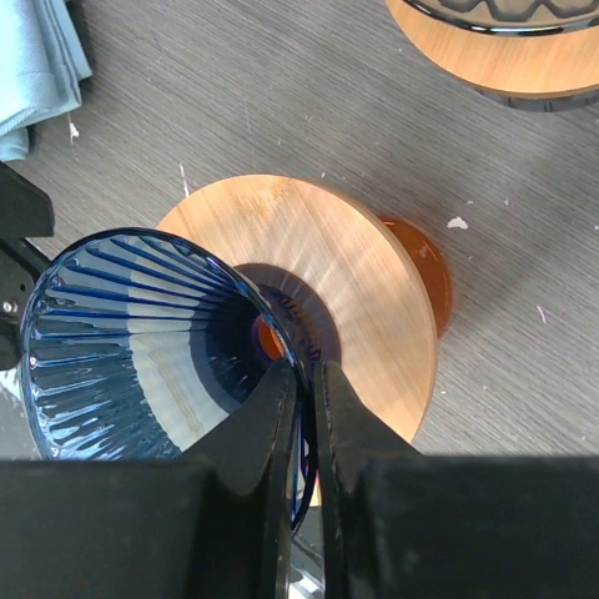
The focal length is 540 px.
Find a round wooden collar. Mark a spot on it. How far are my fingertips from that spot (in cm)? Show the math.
Where the fingertips would meet: pixel (304, 371), depth ≈ 14.9 cm
Round wooden collar: pixel (276, 225), depth ≈ 17.9 cm
Ahead = object depth − fingertip depth = 17.9 − 14.9 = 3.0 cm
Right of the fingertips ≈ -1.0 cm
Down from the fingertips ≈ -4.5 cm
Straight-line distance = √(ahead² + right² + down²) = √(3.0² + (-1.0)² + (-4.5)²) = 5.5 cm
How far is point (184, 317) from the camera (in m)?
0.18
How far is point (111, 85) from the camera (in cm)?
36.4
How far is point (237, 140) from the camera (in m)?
0.34
